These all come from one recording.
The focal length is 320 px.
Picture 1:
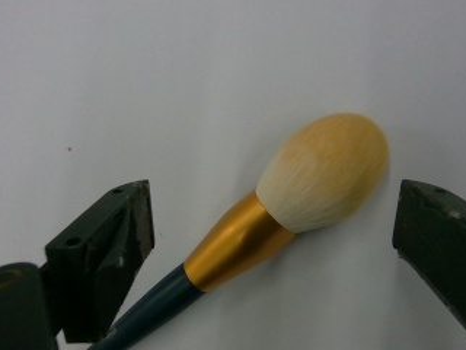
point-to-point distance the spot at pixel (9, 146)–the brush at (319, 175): 188 mm
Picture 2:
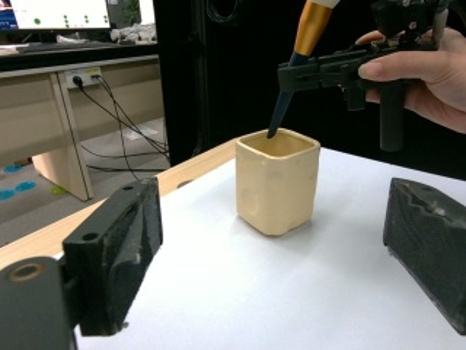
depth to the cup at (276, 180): 344 mm
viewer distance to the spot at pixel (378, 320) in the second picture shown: 283 mm
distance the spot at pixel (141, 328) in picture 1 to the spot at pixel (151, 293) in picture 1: 19 mm
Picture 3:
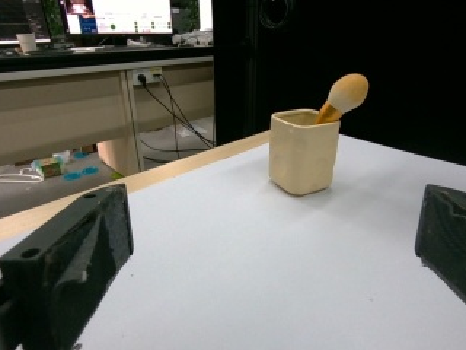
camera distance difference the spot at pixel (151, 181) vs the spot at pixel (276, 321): 293 mm
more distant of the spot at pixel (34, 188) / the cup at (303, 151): the spot at pixel (34, 188)
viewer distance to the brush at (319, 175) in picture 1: 115 mm
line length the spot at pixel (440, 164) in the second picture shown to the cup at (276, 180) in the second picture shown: 820 mm
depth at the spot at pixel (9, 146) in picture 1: 198 mm
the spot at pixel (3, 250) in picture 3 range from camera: 378 mm
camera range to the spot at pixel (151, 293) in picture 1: 145 mm
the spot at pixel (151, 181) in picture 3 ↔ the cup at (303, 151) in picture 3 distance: 283 mm
